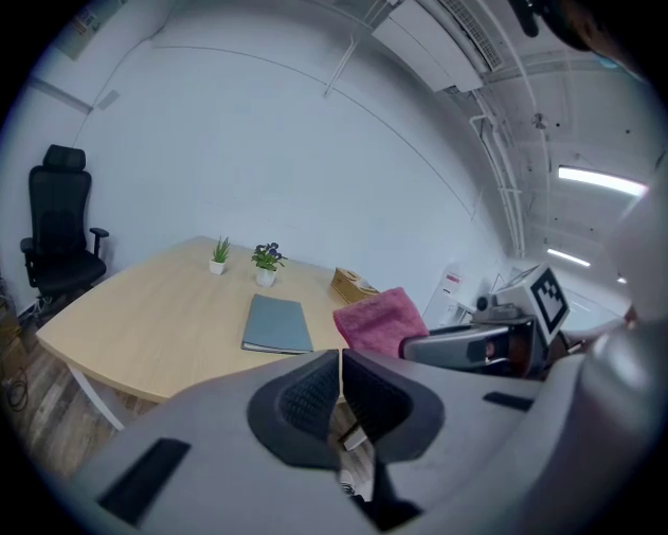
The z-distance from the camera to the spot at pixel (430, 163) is 1.4 m.
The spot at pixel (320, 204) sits 1.1 m from the camera.
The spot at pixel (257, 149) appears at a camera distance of 0.9 m.
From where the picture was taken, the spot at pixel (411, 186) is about 1.4 m away.
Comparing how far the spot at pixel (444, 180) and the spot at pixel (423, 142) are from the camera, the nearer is the spot at pixel (423, 142).
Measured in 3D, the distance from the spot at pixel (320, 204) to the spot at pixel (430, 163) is 1.3 m.
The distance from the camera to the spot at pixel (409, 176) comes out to 1.3 m.
